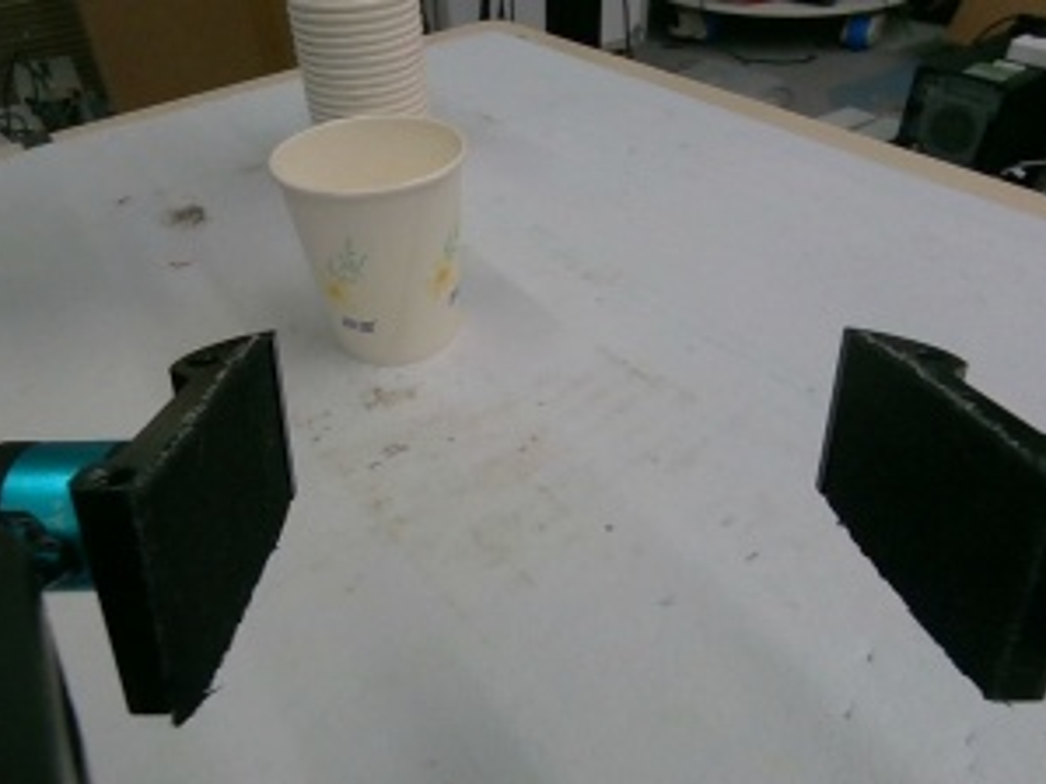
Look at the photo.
- Give an estimate of the overall length of the white paper cup seen at (365, 169). Report lengths in cm. Just the number.
= 9.7
- What's the actual width across the white paper cup seen at (365, 169)? Report lengths in cm. Just the number.
= 5.7
